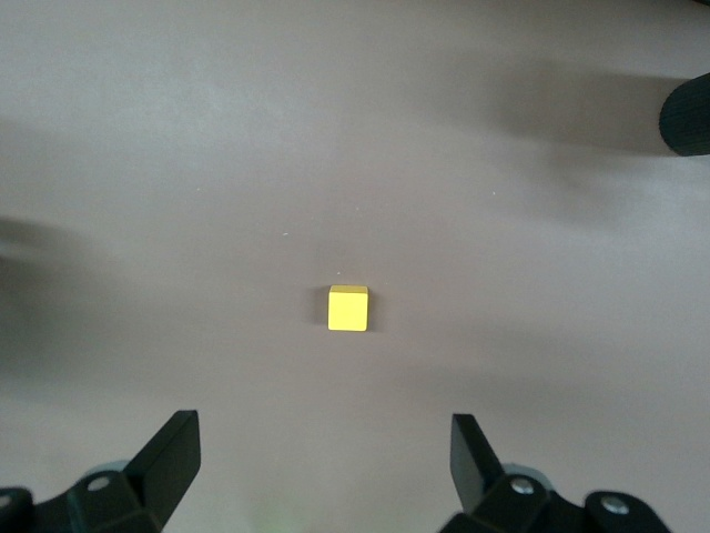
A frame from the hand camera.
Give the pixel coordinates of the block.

<347, 307>

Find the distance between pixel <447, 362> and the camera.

61.6 centimeters

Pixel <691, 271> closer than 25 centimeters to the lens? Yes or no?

No

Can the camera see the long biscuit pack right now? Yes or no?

No

